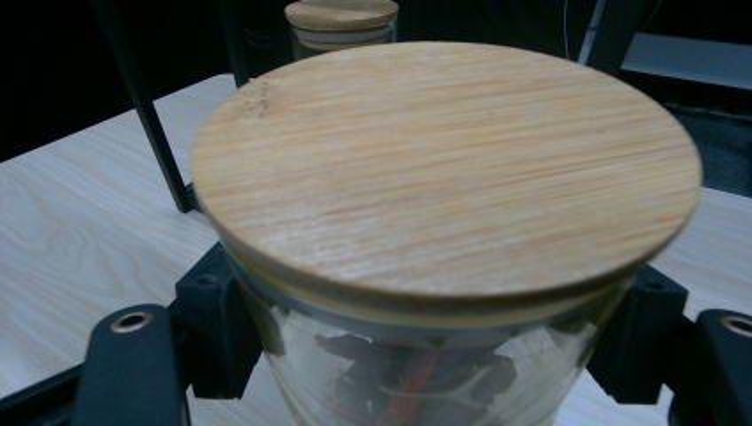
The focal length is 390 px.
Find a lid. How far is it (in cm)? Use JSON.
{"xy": [437, 180], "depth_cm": 5.1}
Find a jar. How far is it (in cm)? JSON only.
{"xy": [332, 23], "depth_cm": 20.5}
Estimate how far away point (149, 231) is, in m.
0.334
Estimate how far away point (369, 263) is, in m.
0.041
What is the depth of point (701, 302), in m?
0.263
